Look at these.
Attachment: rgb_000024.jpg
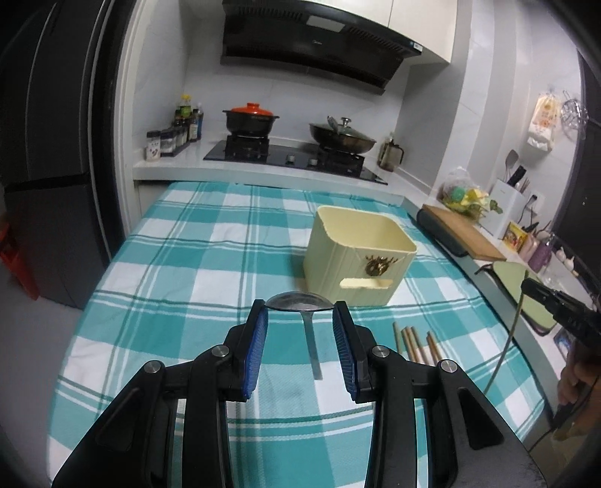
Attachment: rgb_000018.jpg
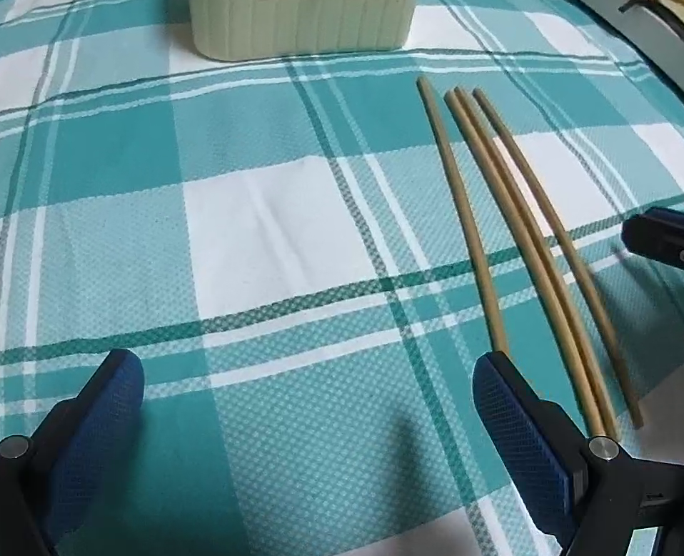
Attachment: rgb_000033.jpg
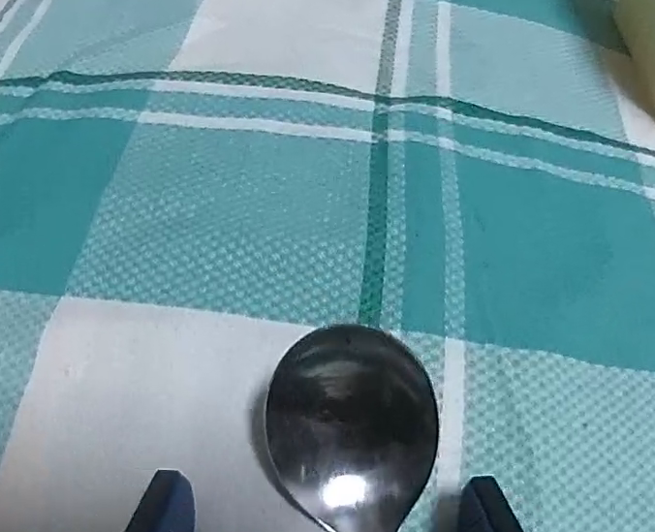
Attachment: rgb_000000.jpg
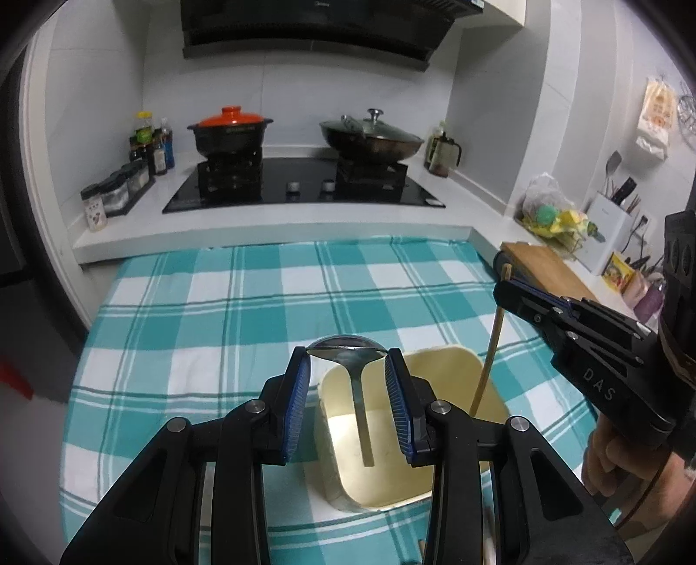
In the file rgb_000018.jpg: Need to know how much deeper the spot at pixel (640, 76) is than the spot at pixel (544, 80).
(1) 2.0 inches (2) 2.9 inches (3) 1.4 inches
1
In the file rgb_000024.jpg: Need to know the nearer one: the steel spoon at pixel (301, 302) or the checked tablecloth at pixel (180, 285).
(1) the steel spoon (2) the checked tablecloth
1
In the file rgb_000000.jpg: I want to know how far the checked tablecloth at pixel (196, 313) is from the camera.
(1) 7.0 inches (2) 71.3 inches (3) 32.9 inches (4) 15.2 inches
4
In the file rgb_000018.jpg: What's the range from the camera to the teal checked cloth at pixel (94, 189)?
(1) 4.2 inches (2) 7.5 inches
2
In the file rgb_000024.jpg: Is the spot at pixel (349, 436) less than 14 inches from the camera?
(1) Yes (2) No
1
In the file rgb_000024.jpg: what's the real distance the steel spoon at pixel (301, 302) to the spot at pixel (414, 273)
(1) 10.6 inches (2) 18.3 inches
2
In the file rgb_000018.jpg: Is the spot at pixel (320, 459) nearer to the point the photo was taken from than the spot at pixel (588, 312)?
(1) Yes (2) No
1
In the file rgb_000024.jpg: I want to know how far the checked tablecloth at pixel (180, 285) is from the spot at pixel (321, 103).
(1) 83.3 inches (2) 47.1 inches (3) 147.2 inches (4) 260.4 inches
2
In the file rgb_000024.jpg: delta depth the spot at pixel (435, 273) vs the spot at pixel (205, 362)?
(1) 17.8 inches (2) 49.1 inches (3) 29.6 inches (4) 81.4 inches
1
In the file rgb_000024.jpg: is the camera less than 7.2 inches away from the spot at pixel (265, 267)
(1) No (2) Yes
1
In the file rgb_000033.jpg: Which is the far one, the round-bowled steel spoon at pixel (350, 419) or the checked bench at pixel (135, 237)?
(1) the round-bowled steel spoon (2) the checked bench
2
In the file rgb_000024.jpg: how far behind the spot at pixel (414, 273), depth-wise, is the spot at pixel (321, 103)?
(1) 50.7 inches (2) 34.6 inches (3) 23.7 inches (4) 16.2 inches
3
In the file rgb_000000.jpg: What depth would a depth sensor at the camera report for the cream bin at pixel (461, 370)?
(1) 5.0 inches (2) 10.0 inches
2
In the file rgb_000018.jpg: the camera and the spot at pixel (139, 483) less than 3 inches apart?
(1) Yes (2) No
2
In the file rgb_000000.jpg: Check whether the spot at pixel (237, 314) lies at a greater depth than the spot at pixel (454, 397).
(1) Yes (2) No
1
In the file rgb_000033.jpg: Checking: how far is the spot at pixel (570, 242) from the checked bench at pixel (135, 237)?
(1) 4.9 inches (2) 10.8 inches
1
